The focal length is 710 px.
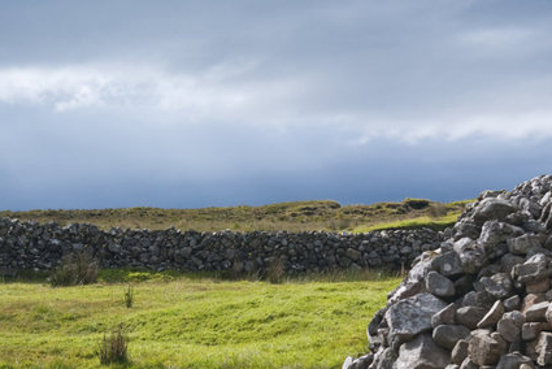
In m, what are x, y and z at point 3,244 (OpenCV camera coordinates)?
(-10.64, 2.39, 28.40)

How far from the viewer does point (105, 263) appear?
92.4ft

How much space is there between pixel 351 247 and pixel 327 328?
1339 cm

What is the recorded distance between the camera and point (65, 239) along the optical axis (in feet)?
94.1

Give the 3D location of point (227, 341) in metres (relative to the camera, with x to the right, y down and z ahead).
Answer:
(-1.03, 3.38, 15.22)

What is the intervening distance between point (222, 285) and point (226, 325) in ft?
22.9

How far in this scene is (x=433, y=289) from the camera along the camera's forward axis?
334 inches

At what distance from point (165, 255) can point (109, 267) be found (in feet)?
7.21

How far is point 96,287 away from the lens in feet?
76.7

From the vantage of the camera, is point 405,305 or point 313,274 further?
point 313,274

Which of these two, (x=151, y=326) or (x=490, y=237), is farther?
(x=151, y=326)

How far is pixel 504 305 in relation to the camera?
7.37 metres

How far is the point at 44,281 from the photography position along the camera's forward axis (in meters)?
25.7

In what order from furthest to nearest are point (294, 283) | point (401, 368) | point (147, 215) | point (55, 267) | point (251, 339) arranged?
point (147, 215), point (55, 267), point (294, 283), point (251, 339), point (401, 368)

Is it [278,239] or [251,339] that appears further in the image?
[278,239]

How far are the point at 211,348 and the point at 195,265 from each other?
1338 cm

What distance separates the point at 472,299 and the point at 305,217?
43147 mm

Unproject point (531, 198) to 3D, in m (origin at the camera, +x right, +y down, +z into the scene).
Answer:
(3.40, 0.18, 9.20)

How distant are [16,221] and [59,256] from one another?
280 cm

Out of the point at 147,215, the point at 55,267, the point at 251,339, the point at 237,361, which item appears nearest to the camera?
the point at 237,361

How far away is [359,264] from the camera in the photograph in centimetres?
2723

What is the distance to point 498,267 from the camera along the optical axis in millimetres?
8113

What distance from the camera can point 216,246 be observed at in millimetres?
28093
